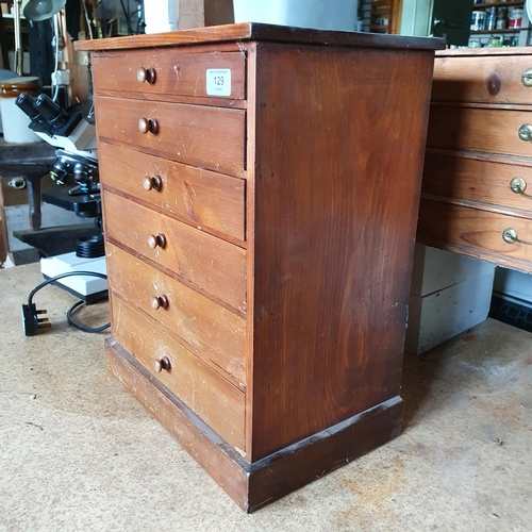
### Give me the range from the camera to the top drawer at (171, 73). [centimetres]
95.7 cm

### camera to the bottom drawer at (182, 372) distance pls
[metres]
1.076 m

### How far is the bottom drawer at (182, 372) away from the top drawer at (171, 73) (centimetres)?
36.6 cm

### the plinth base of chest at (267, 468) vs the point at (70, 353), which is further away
the point at (70, 353)

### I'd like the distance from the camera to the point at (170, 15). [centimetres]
108.5 cm

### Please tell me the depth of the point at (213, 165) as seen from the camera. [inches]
36.3 in

